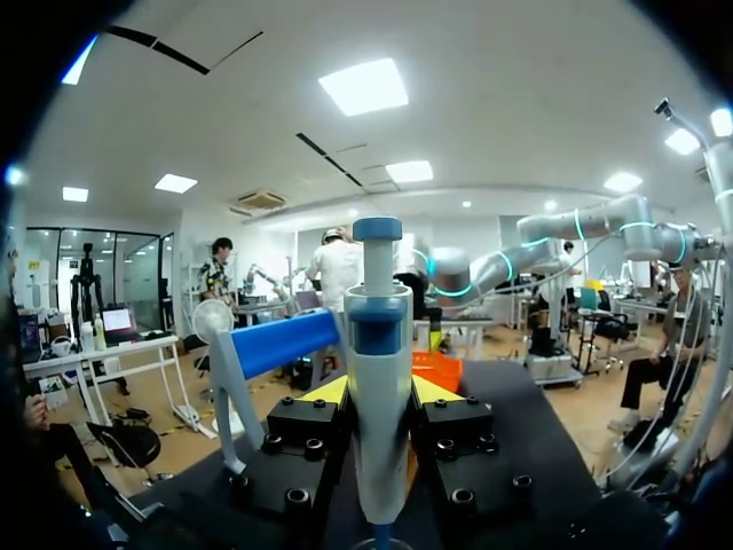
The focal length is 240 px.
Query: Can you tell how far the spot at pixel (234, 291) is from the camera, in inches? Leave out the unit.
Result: 175.9
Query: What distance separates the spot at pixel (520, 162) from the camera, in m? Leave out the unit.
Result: 2.604
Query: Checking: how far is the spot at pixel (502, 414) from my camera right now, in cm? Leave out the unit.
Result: 48.1
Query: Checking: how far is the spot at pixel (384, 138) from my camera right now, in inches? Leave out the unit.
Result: 91.6
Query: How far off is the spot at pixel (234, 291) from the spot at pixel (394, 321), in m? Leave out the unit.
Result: 5.325
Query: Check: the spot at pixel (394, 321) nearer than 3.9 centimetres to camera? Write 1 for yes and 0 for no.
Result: 0
